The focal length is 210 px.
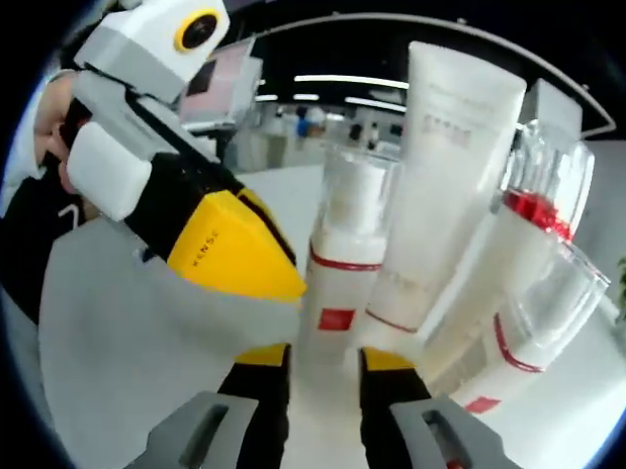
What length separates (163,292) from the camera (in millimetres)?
145

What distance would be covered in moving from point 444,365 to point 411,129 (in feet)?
0.427

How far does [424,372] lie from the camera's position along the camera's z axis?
10.5 cm

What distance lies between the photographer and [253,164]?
313.2 cm

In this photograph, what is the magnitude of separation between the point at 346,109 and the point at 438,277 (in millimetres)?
4307

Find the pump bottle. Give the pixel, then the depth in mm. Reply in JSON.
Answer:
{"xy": [343, 263], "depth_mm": 73}

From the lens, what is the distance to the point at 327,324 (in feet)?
0.294

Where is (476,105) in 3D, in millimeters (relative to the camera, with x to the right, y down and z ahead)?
(71, -59, 61)

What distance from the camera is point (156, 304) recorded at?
0.433 feet

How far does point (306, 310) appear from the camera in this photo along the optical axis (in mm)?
92

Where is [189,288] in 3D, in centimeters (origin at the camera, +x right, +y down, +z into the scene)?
(-10.5, 4.4, 15.6)

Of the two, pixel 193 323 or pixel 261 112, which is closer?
pixel 193 323

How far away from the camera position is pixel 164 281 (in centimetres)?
15.6

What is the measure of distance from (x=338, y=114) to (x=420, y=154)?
426.3 cm

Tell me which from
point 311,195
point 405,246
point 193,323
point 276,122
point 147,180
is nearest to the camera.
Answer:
point 147,180

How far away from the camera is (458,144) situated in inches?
2.79

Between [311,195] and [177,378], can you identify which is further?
[311,195]
